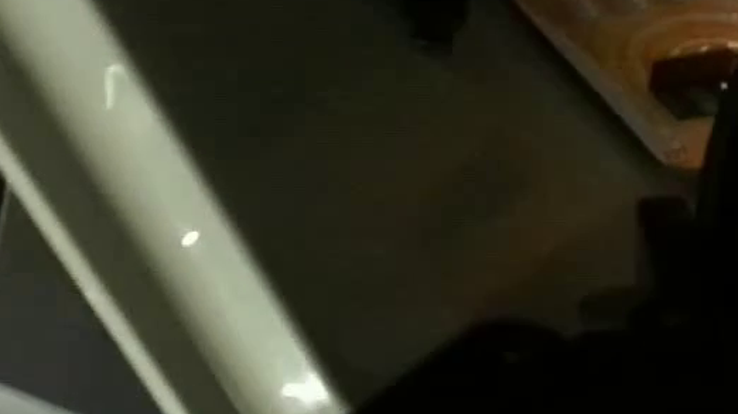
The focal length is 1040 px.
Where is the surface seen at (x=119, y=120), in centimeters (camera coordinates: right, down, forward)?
(-3.4, -1.2, 15.7)

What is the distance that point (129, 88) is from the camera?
0.509 ft

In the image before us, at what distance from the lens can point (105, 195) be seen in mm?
162

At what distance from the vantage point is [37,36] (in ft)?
0.518

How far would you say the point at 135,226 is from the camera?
162mm

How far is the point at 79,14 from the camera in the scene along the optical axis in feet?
0.507

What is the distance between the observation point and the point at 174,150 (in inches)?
6.12

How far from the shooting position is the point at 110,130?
0.520ft

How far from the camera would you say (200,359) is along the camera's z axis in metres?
0.163

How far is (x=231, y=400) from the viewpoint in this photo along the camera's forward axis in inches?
6.46
